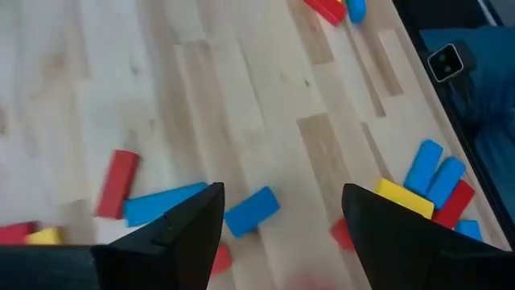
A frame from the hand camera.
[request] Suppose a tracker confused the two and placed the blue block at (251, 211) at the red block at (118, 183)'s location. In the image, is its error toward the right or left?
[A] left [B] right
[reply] [A]
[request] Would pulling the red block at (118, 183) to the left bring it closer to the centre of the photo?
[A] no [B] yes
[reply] [A]
